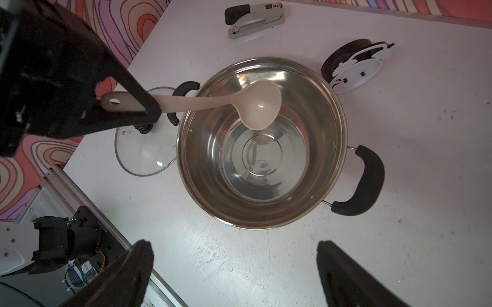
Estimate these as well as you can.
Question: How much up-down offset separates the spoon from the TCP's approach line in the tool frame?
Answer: Up by 23 millimetres

